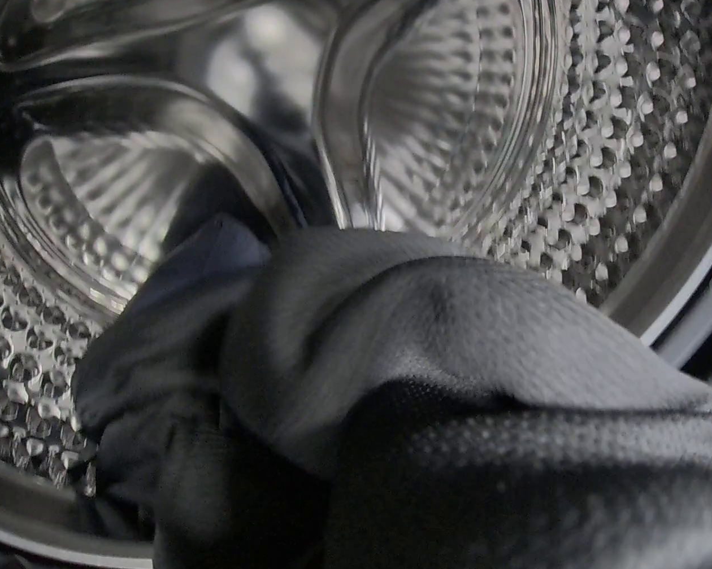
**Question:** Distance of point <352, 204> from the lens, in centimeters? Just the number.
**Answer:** 24.3

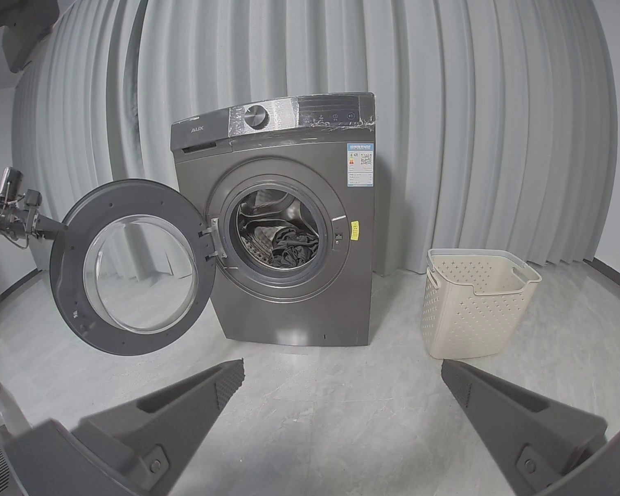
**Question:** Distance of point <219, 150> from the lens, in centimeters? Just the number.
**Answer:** 54.6

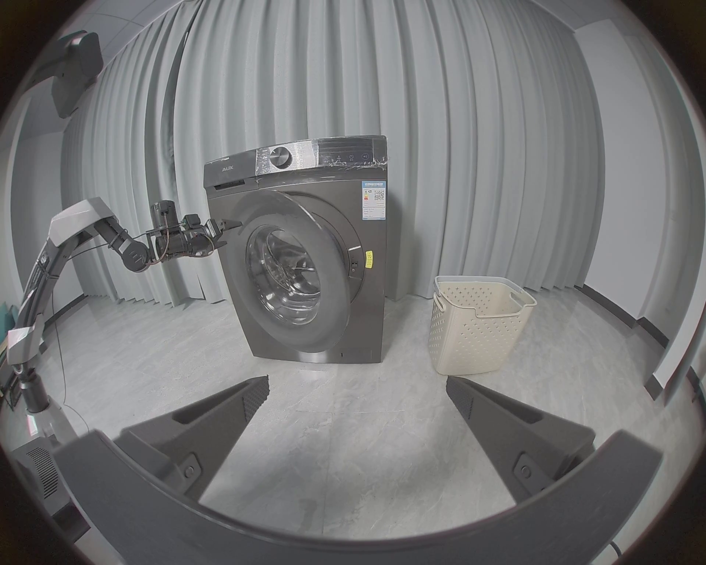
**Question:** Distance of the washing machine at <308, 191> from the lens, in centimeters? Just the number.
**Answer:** 50.4

